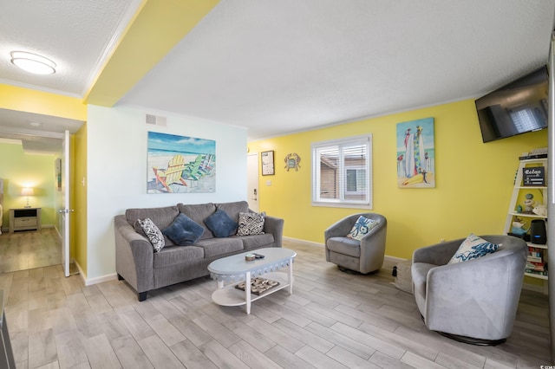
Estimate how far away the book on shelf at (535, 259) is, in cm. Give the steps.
Edges: (526, 258), (542, 260)
Physical size ≈ 16.9 cm
Size in pixels = √((542 − 526)² + (260 − 258)²) = 16 px
Focal length ≈ 260 px
Distance = focal length × physical size ÷ size in pixels = 260 × 16.9 ÷ 16 = 274.6 cm
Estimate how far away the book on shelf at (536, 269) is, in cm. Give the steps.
Edges: (525, 266), (547, 269)
Physical size ≈ 23.2 cm
Size in pixels = √((547 − 525)² + (269 − 266)²) = 22 px
Distance = focal length × physical size ÷ size in pixels = 260 × 23.2 ÷ 22 = 274.2 cm
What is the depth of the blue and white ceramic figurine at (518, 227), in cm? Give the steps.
Edges: (517, 217), (517, 235)
Physical size ≈ 21.2 cm
Size in pixels = 235 − 217 = 18 px
Distance = focal length × physical size ÷ size in pixels = 260 × 21.2 ÷ 18 = 306.2 cm
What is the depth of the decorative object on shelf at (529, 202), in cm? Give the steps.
Edges: (529, 193), (528, 212)
Physical size ≈ 21.7 cm
Size in pixels = √((529 − 528)² + (212 − 193)²) = 19 px
Distance = focal length × physical size ÷ size in pixels = 260 × 21.7 ÷ 19 = 296.9 cm
